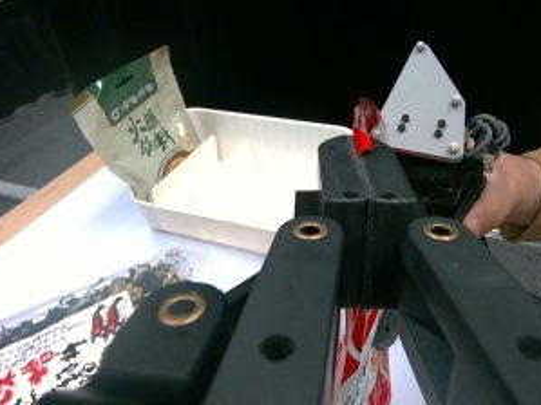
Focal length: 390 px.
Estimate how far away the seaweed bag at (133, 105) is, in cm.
41.8
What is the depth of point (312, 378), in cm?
4.7
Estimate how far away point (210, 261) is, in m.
0.42
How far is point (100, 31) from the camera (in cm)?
125.1
